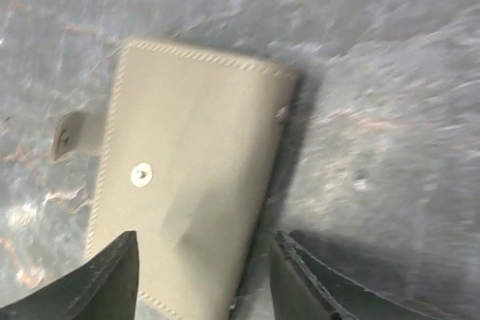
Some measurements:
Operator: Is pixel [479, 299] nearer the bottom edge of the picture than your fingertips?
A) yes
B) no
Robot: A) yes
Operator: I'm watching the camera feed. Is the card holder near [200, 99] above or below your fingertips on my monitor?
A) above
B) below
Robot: A) above
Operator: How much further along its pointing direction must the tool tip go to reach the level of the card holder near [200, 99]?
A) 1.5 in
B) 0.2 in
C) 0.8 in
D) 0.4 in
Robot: A) 1.5 in
